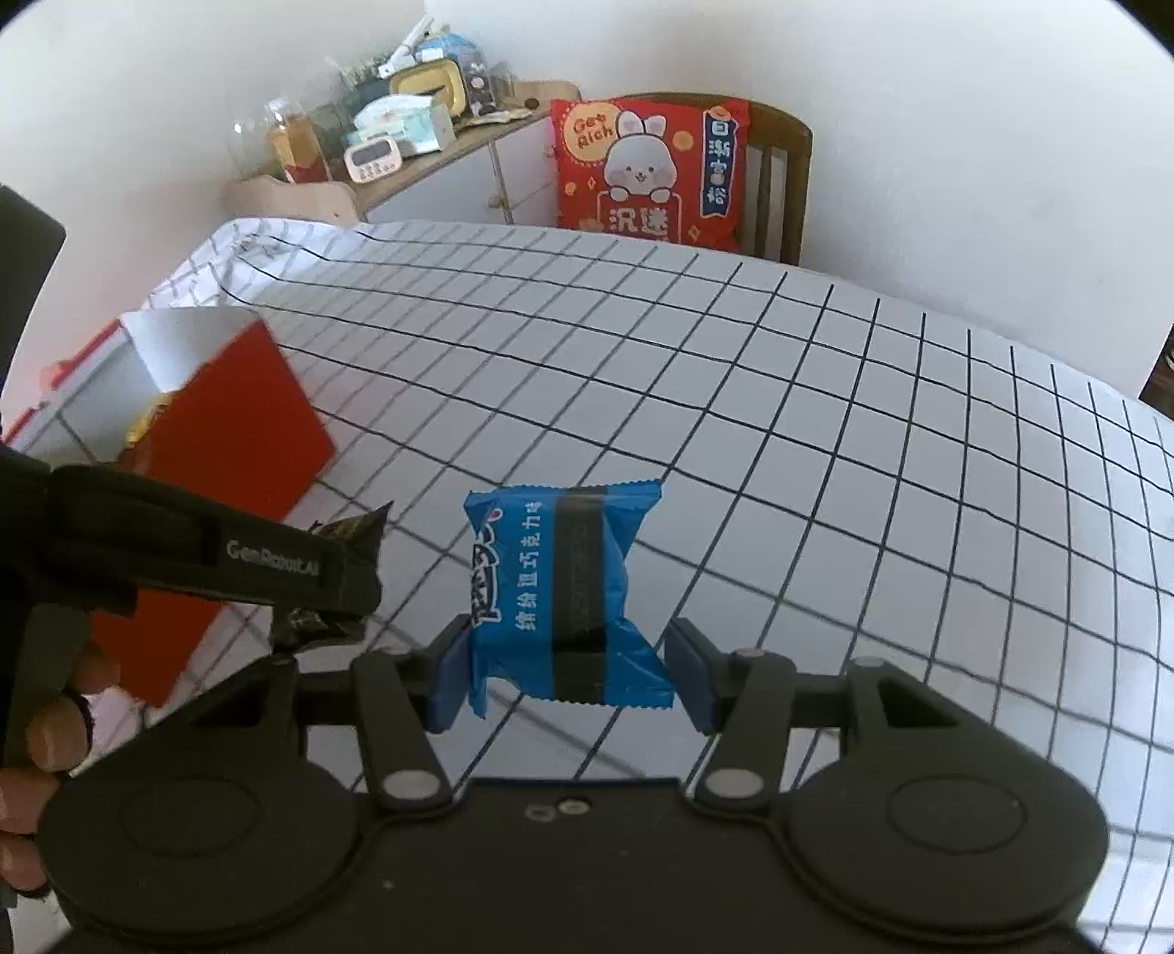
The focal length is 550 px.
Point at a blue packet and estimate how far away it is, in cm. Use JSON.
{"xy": [552, 630], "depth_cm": 12.7}
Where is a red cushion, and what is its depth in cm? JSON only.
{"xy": [642, 166], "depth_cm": 80.8}
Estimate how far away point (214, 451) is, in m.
0.24
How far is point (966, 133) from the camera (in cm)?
57.0
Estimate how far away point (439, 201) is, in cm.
70.1
